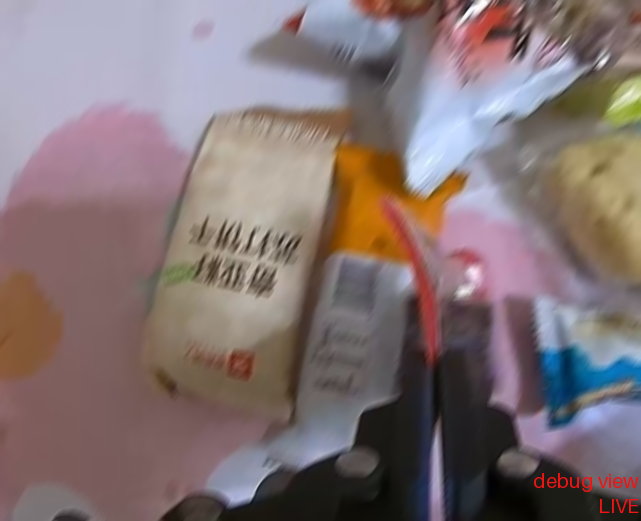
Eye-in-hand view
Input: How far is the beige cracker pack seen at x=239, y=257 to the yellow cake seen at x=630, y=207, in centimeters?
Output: About 15.2 centimeters, straight-line.
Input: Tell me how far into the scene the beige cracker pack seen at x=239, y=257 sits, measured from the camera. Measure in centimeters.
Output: Approximately 19.2 centimeters.
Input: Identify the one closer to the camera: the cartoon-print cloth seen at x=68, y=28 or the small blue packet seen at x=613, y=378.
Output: The small blue packet sits closer.
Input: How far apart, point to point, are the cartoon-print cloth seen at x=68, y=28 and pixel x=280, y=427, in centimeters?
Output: Close to 25.3 centimeters.
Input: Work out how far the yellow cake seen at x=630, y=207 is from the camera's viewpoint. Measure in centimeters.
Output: I'd estimate 16.3 centimeters.
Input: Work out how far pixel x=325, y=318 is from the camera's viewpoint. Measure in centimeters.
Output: About 17.6 centimeters.
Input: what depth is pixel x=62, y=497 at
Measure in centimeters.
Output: Depth: 18.9 centimeters.
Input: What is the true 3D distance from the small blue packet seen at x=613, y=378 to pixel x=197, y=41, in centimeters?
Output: Close to 24.7 centimeters.
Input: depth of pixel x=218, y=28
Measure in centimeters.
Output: Around 24.0 centimeters.
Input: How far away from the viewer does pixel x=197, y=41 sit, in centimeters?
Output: The camera is 23.9 centimeters from pixel x=197, y=41.
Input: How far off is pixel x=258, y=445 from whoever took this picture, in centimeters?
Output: About 18.8 centimeters.
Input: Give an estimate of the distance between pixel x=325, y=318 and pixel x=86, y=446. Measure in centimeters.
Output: My estimate is 12.5 centimeters.
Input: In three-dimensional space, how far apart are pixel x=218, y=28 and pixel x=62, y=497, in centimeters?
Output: About 24.0 centimeters apart.
